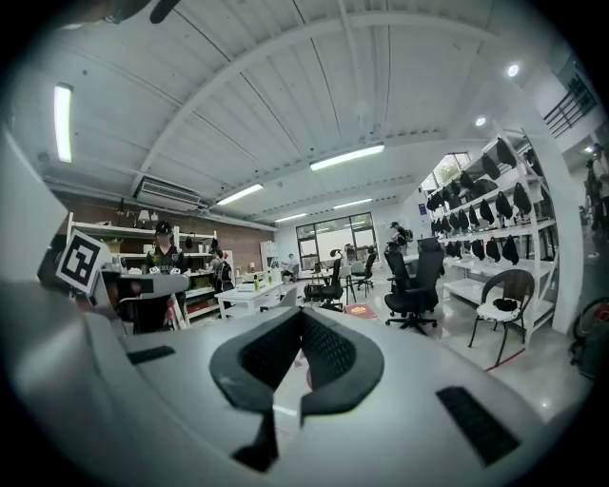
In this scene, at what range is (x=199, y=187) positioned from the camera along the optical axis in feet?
8.90

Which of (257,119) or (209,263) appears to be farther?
(209,263)

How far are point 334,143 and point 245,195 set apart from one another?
8.317 ft

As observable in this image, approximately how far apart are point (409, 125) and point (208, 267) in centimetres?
472.1

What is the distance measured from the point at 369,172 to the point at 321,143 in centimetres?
169.2

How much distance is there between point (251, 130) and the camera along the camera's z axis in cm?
164.5

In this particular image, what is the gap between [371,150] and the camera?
1830 mm

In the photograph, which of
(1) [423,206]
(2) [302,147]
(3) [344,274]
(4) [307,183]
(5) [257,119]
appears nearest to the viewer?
(5) [257,119]

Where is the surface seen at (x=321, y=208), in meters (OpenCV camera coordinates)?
(0.622, -1.054, 5.149)

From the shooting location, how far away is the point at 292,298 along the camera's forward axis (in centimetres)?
161.2

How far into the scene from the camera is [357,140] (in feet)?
6.76

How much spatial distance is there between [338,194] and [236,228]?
11.785ft

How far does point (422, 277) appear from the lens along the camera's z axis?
1.43m

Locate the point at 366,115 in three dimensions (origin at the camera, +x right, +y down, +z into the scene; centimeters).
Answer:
(87.4, -170.2, 154.5)

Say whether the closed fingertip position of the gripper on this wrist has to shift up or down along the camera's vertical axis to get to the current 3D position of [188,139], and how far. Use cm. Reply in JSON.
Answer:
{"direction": "up", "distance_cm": 143.0}

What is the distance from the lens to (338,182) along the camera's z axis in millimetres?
3550

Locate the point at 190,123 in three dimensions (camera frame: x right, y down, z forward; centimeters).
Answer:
(-142.1, -143.8, 122.0)

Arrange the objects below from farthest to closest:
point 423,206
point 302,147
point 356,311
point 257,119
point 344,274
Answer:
point 423,206
point 344,274
point 302,147
point 257,119
point 356,311

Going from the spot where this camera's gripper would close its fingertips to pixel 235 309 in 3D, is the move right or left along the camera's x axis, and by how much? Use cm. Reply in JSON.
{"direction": "left", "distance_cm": 85.1}

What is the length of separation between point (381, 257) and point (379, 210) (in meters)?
1.69

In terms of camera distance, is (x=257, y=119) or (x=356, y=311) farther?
(x=257, y=119)

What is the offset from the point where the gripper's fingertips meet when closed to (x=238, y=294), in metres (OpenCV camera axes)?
(-0.768, 0.618, 1.435)

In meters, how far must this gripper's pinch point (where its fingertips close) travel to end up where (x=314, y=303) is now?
3.24

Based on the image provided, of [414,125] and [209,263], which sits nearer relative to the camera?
[414,125]

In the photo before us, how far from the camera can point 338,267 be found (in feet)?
7.89

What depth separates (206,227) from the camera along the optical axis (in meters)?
3.69

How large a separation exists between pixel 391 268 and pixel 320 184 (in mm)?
2594
